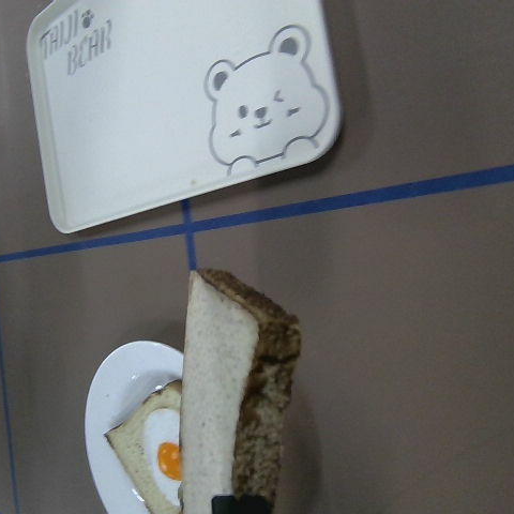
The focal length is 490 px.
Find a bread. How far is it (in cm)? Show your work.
Location: (242, 345)
Edges: (232, 494), (246, 286)
Span in the image = √((246 − 232)² + (494 − 286)²) = 208 px
True span ≈ 5.7 cm
Depth = focal length × true span ÷ span in the image = 490 × 5.7 ÷ 208 = 13.4 cm
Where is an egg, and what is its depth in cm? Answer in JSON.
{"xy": [161, 427], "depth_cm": 46.8}
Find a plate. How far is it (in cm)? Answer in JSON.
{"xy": [139, 366], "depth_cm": 49.0}
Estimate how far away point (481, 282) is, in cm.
31.1
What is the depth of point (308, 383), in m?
0.394
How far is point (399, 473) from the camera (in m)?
0.351
